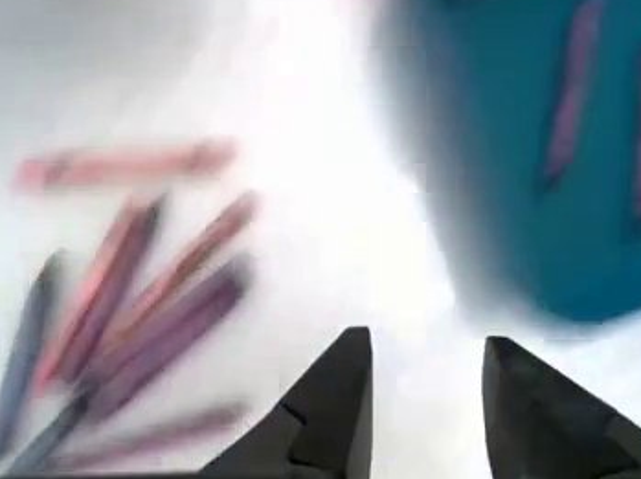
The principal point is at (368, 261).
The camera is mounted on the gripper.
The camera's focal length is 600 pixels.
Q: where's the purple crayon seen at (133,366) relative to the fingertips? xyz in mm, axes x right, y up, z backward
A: (-121, -31, -166)
